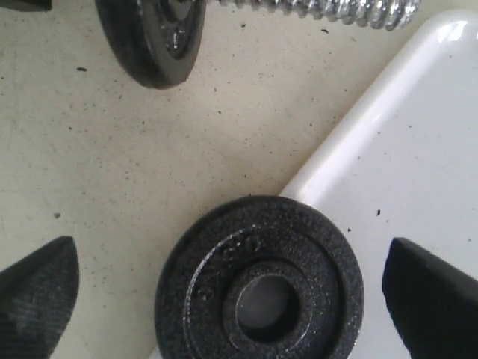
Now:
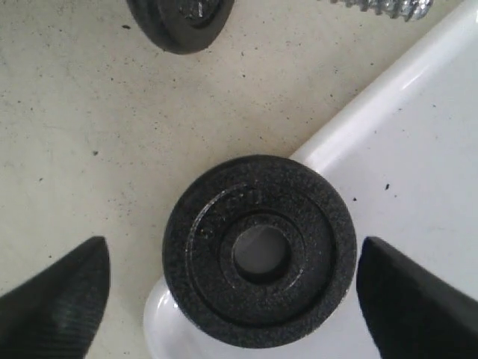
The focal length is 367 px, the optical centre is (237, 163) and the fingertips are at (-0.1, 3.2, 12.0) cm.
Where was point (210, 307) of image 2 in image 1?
out of view
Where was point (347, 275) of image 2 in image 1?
[358, 314]
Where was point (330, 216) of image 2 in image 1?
[334, 254]
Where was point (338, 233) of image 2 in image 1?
[344, 271]
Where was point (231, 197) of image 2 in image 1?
[228, 248]
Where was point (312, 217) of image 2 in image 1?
[314, 257]
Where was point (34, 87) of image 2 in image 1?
out of view
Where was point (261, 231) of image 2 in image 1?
[262, 280]
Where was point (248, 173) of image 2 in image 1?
[244, 218]
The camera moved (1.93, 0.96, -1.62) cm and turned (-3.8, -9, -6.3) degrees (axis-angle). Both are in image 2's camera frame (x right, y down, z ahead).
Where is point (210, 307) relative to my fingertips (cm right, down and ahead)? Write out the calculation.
Same point in image 1: out of view, so can't triangulate
Depth ~ 16.8 cm
Right of the camera = (x - centre x) * depth / focal length = (210 - 237) * 16.8 / 367 = -1.2 cm
Down from the camera = (y - centre y) * depth / focal length = (307 - 163) * 16.8 / 367 = 6.6 cm
From the fingertips = (right, down, depth) - fingertips = (-1.2, 6.6, 16.8) - (-0.1, 3.2, 12.0) = (-1.1, 3.4, 4.8) cm
Between the fingers? no
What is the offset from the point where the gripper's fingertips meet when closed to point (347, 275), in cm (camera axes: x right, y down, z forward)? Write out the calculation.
Same point in image 1: (358, 314)
Lens distortion: small
With the camera's turn undone = (358, 314) rotated by (3.8, 9, 6.3) degrees = (404, 311)
Parallax in x = 404 - 347 = 57 px
Pixels from centre = 404 - 237 = 167 px
Depth = (focal length * move right - pixels from centre * move ahead) / parallax = (367 * 1.93 - 167 * (-1.62)) / 57 = (708.31 - (-270.54)) / 57 = 978.85 / 57 = 17.2 cm
Right of the camera = (x - centre x) * depth / focal length = (347 - 237) * 17.2 / 367 = 5.2 cm
Down from the camera = (y - centre y) * depth / focal length = (275 - 163) * 17.2 / 367 = 5.2 cm
From the fingertips = (right, down, depth) - fingertips = (5.2, 5.2, 17.2) - (-0.1, 3.2, 12.0) = (5.3, 2.0, 5.2) cm
Between the fingers? no
